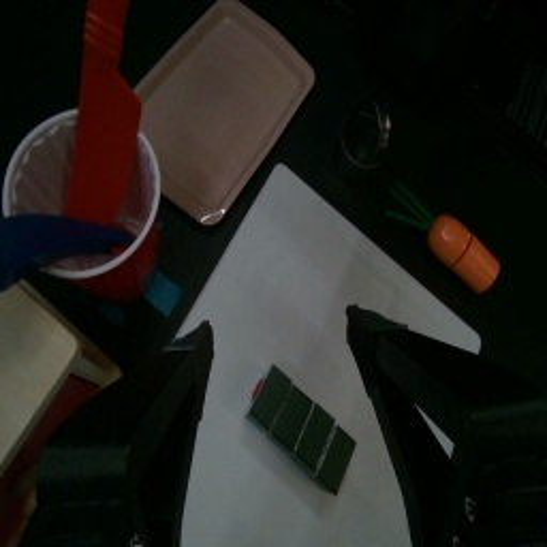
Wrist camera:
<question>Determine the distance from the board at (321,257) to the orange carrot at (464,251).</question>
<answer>16.0 cm</answer>
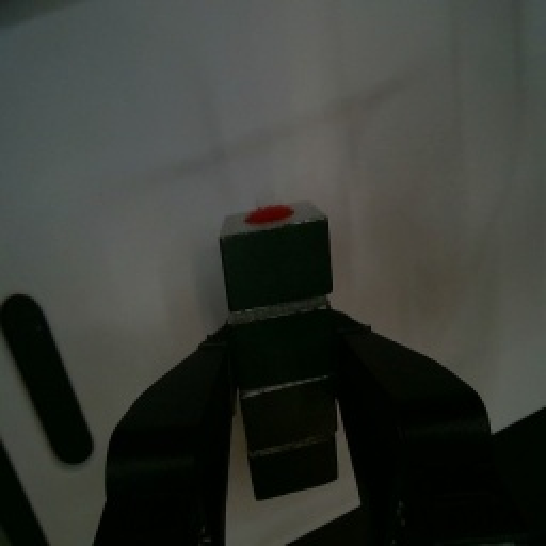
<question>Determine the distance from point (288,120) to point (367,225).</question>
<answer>6.4 cm</answer>
